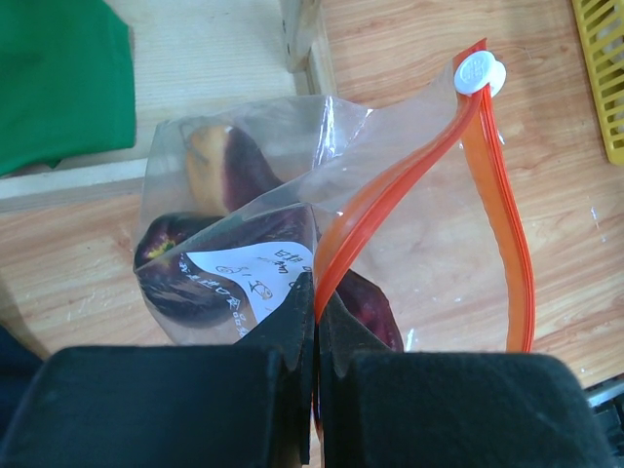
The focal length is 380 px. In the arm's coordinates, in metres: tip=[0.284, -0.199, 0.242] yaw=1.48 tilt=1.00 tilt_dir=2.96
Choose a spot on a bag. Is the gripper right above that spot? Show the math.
Bag: pixel (386, 202)
Going straight down, the gripper lands at: (287, 283)
Offset right in the image ~ 0.016 m
Offset up in the image ~ 0.026 m
Image right, in the arm's axes = (cos(yaw), sin(yaw)) = (cos(1.48), sin(1.48)) = (0.091, 0.996)
Image up, in the arm's axes = (-sin(yaw), cos(yaw)) = (-0.996, 0.091)
Move = offset right * image right + offset up * image up = 0.016 * (0.091, 0.996) + 0.026 * (-0.996, 0.091) = (-0.024, 0.018) m
New position = tip + move = (0.284, -0.199) + (-0.024, 0.018) = (0.260, -0.181) m
Length of the move = sqrt((-0.024)**2 + 0.018**2) = 0.030 m
Lined up (within 0.02 m)? 0.030 >= 0.02, so no
